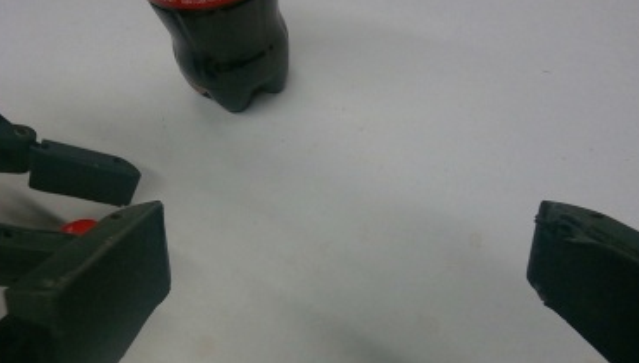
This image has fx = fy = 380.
distance camera to point (x=216, y=173): 0.188 metres.
range to point (x=360, y=280): 0.152 metres.
point (x=527, y=25) or point (x=78, y=275) farther away: Point (x=527, y=25).
point (x=95, y=49) depth (from camera): 0.256 metres.
